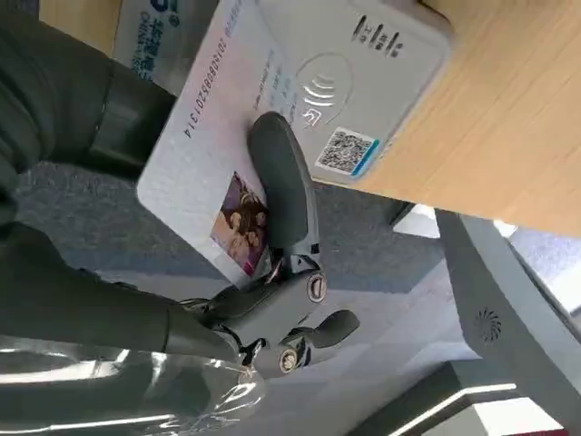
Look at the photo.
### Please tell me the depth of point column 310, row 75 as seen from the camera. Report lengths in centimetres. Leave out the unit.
15.0

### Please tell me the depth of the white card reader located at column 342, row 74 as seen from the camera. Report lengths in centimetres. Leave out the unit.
15.4

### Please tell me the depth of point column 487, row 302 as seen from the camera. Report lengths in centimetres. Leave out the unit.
112.4

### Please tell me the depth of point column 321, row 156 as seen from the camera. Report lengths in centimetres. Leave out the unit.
17.9

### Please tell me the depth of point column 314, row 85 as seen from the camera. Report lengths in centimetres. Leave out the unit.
15.4

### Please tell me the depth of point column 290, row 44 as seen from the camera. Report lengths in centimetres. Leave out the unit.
14.0

